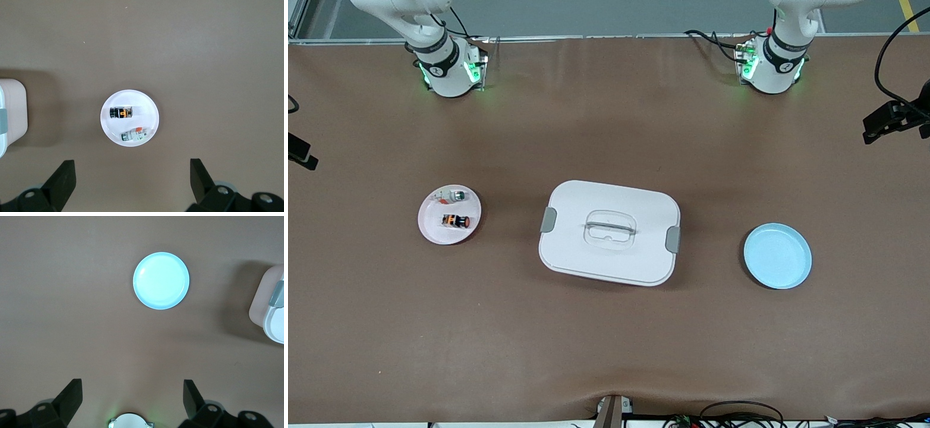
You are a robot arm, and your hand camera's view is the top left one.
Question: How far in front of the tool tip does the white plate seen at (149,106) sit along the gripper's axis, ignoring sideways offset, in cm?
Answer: About 44.7 cm.

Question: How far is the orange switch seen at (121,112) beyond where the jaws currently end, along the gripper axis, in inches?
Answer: About 16.4 in.

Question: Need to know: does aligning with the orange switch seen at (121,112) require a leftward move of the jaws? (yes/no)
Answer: yes

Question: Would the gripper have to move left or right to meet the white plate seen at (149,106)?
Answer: From what I can see, right.

